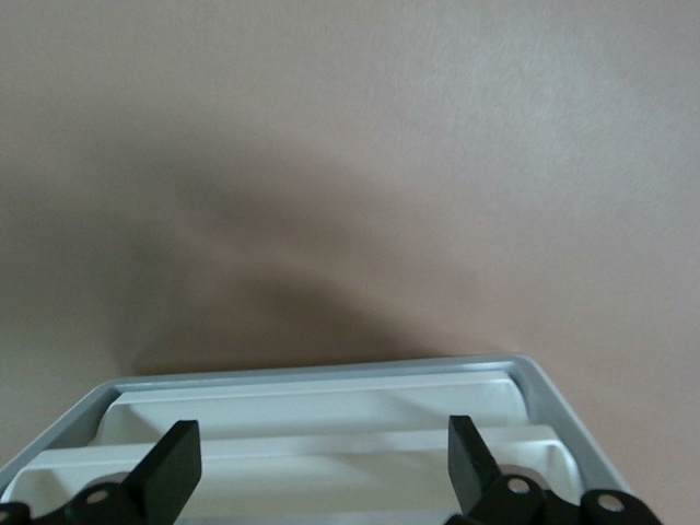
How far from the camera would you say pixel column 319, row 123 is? 0.238 m.
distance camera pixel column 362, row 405 Depth: 0.258 m.
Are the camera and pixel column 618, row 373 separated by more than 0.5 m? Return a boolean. false
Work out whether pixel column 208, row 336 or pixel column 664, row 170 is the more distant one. Pixel column 208, row 336 is the farther one.
